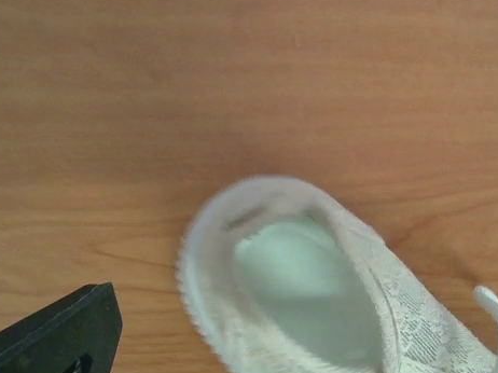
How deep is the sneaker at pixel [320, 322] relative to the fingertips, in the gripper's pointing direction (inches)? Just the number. 3
